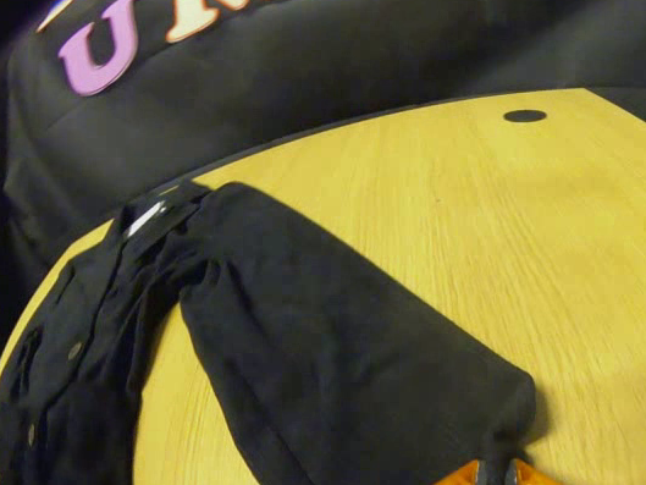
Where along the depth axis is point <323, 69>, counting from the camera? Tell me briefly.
Roughly 30.0 inches.
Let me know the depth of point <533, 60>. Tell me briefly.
Maybe 26.1 inches.
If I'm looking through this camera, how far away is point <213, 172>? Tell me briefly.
Somewhere near 26.4 inches.
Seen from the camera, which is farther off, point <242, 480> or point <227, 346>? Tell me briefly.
Point <227, 346> is further away.
